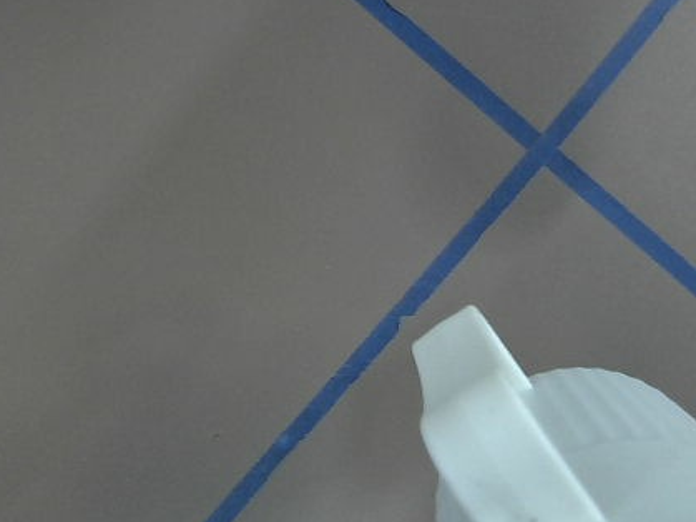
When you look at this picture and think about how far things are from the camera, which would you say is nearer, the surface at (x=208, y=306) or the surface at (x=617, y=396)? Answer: the surface at (x=617, y=396)
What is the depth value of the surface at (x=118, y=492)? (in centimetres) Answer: about 38 cm
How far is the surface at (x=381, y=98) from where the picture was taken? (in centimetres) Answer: about 35 cm
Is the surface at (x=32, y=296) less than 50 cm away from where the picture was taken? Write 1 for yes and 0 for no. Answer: 1
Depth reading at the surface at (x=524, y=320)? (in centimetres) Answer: about 36 cm
